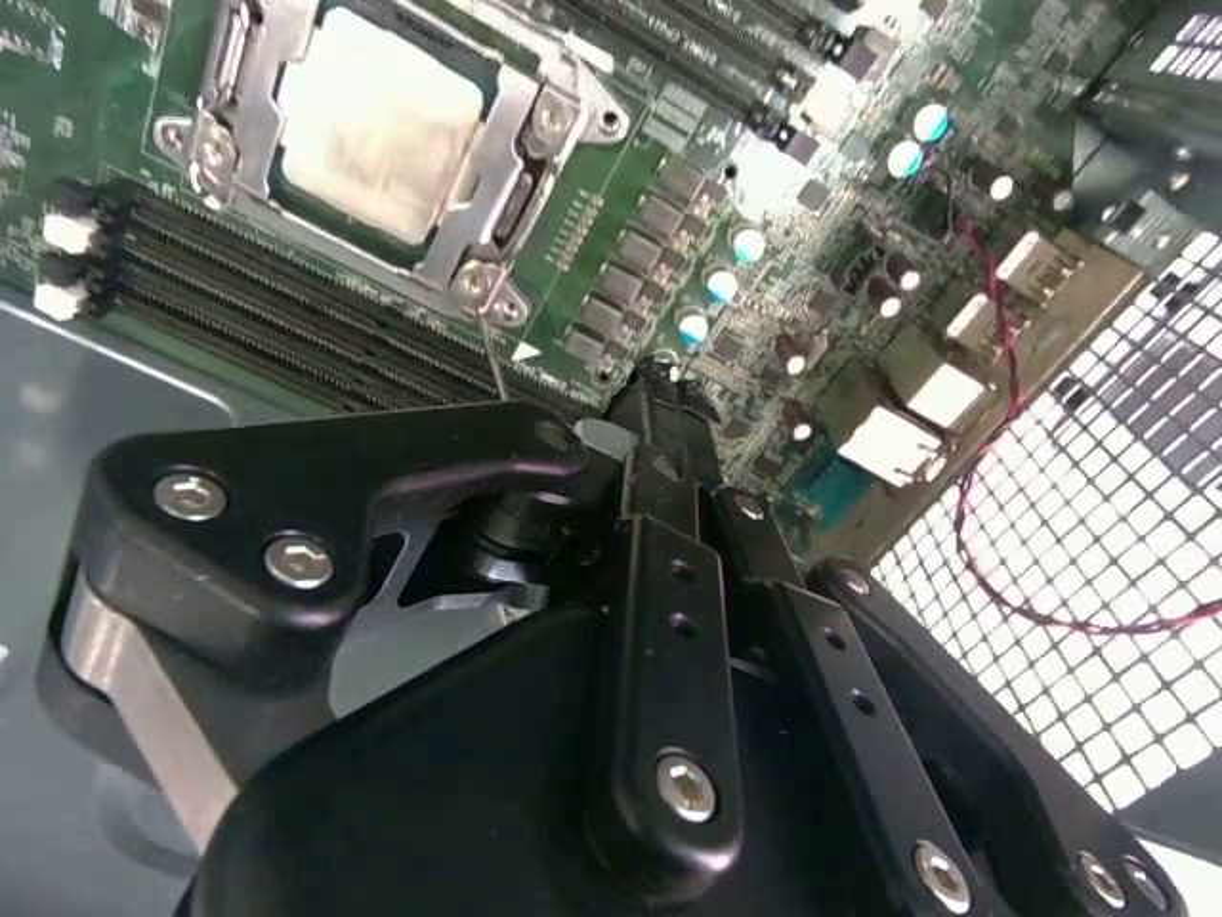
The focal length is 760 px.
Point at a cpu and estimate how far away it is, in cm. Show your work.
Position in the image: (392, 125)
Edges: (286, 81), (457, 169)
Span in the image = sqrt((457 - 286)^2 + (169 - 81)^2) = 192 px
Actual span: about 4.3 cm
Depth = focal length * actual span / span in the image = 760 * 4.3 / 192 = 17.0 cm
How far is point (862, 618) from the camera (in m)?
0.11
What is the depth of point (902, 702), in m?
0.10
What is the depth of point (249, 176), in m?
0.19
